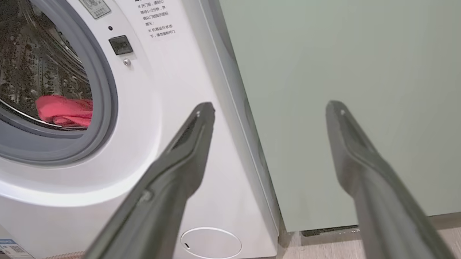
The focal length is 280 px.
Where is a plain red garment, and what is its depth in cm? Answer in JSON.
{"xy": [63, 112], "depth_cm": 50.4}
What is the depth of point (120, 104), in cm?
39.6
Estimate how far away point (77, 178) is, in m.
0.481
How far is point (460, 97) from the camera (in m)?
0.372
